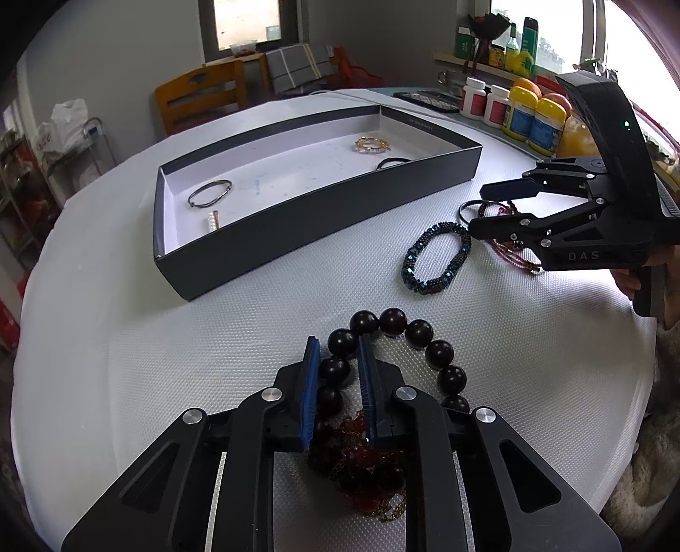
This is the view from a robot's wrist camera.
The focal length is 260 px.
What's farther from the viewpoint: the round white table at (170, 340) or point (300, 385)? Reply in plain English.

Given the round white table at (170, 340) and point (300, 385), the farther one from the lens is the round white table at (170, 340).

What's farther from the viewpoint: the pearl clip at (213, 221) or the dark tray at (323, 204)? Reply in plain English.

Given the pearl clip at (213, 221) and the dark tray at (323, 204), the farther one from the lens is the pearl clip.

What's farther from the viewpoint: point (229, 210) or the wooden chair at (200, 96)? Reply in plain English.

Given point (229, 210) and the wooden chair at (200, 96), the farther one from the lens is the wooden chair at (200, 96).

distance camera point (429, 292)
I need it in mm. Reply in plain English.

The camera sees point (429, 292) at a depth of 151 mm.

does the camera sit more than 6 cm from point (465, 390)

Yes.

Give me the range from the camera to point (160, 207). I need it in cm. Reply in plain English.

The distance from the camera to point (160, 207) is 16.6 cm.

